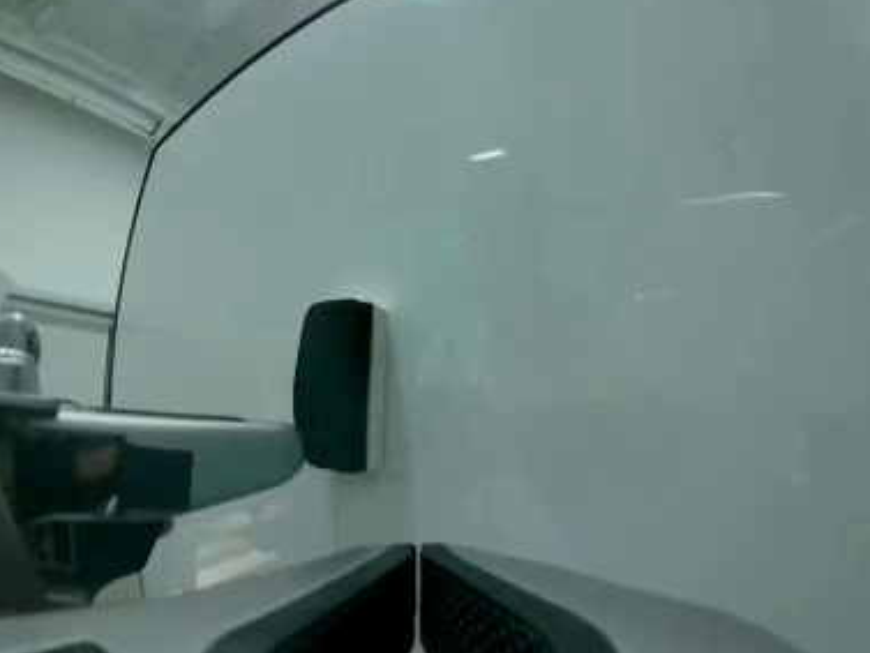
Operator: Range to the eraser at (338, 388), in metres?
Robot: 0.208 metres
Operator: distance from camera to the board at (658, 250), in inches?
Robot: 6.3 inches
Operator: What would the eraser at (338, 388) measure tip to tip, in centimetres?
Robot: 10.6 centimetres
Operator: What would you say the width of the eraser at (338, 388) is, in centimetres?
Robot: 6.0 centimetres
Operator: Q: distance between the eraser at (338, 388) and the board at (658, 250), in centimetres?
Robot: 20.0 centimetres
